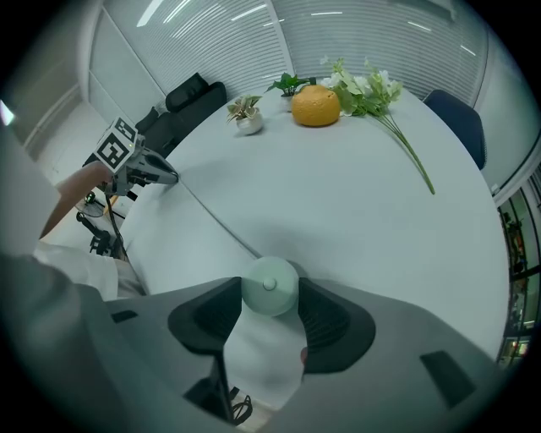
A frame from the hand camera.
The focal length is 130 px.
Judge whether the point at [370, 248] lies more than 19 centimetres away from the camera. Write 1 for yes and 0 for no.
0
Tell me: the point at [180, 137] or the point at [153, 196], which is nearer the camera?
The point at [153, 196] is closer.
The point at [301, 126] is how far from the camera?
Somewhere near 23 centimetres.
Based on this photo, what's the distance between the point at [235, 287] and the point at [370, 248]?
Approximately 13 centimetres.
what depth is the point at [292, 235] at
The point at [292, 235] sits about 13 centimetres away.
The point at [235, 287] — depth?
Roughly 10 centimetres.
